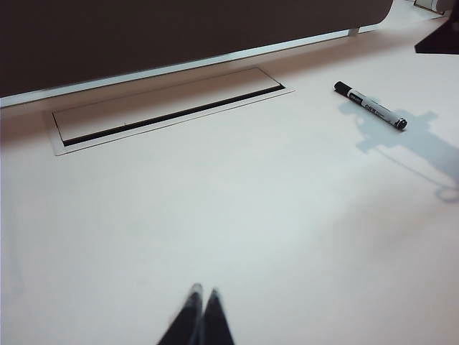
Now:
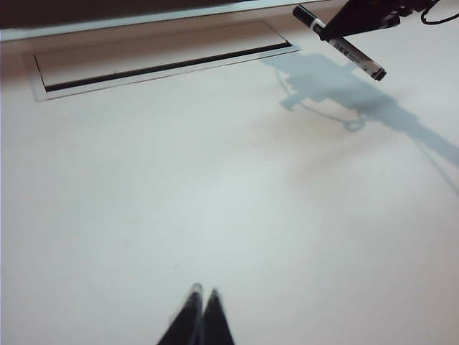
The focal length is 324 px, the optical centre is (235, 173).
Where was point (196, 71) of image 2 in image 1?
[199, 117]
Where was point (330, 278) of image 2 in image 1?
[332, 305]
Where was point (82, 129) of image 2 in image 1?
[97, 178]
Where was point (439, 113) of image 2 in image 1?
[427, 141]
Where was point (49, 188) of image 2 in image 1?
[70, 234]
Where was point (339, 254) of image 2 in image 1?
[339, 281]
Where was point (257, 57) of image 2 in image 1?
[255, 101]
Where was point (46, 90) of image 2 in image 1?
[65, 145]
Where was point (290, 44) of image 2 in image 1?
[283, 87]
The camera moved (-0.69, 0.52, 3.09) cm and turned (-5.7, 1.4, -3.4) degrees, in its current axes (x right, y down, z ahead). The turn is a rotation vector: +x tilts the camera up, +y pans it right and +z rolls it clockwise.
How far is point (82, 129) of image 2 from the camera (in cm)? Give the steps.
Same point in image 1: (97, 178)
Lens distortion: small
Without the rotation = (97, 178) rotated by (5.7, -1.4, 3.4) degrees = (88, 137)
Disparity in y = 137 - 129 = 8 px, too small to triangulate
Depth by eye ≈ 36.0 cm
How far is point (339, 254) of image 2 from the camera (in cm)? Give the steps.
Same point in image 1: (339, 281)
Lens distortion: small
Without the rotation = (339, 281) rotated by (5.7, -1.4, 3.4) degrees = (322, 251)
Disparity in x = 322 - 339 = -17 px
Pixels from centre = 322 - 235 = 87 px
Depth = (focal length × move right - pixels from centre × move ahead) / disparity = (324 × (-0.69) - 87 × 3.09) / (-17) = (-223.56 - 268.83) / (-17) = -492.39 / (-17) = 29.0 cm
